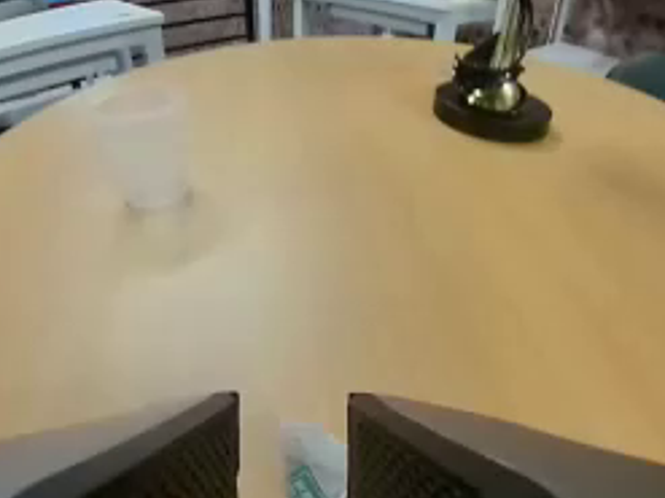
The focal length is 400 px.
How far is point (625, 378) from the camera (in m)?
0.167
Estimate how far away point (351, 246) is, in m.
0.260
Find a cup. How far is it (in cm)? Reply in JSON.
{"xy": [144, 122], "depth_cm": 24.6}
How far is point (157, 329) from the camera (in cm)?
20.5
